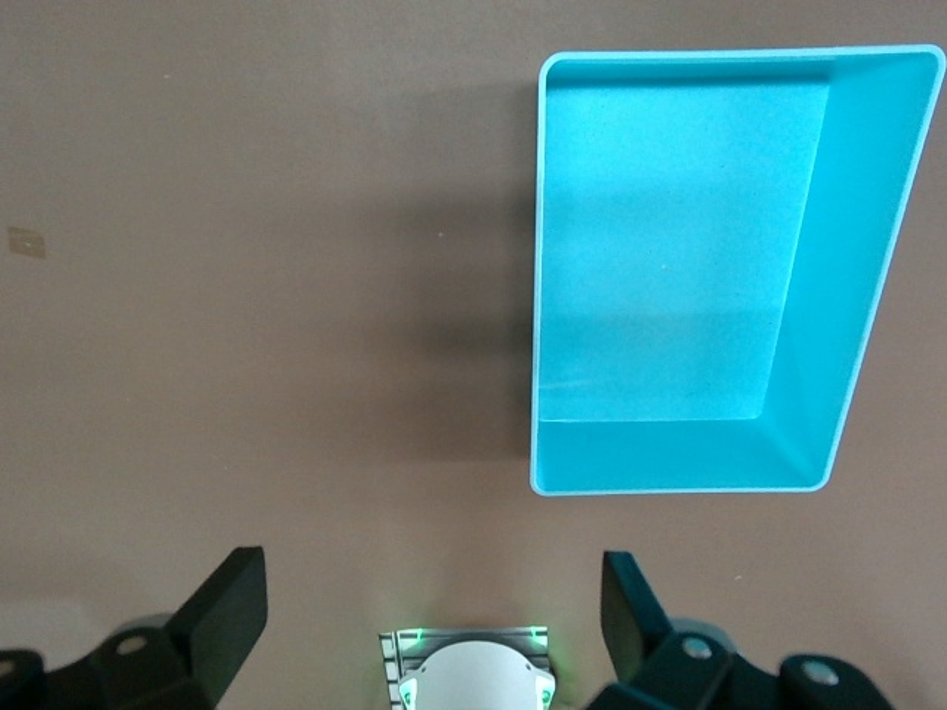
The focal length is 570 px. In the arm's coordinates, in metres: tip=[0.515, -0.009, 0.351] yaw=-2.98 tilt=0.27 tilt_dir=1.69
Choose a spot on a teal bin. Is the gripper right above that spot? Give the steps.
Teal bin: at (721, 191)
Where the gripper would land: (464, 272)
Error right in the picture ≈ 0.210 m
Error up in the picture ≈ 0.067 m
Picture right, in the arm's axes = (cos(yaw), sin(yaw)) = (cos(-2.98), sin(-2.98)) = (-0.987, -0.161)
Picture up, in the arm's axes = (-sin(yaw), cos(yaw)) = (0.161, -0.987)
Move = error right * picture right + error up * picture up = 0.210 * (-0.987, -0.161) + 0.067 * (0.161, -0.987) = (-0.196, -0.100) m
Target = tip + move = (0.515, -0.009) + (-0.196, -0.100) = (0.319, -0.109) m
Length of the move = sqrt((-0.196)^2 + (-0.100)^2) = 0.220 m
Lined up (within 0.02 m)? 0.220 >= 0.02, so no
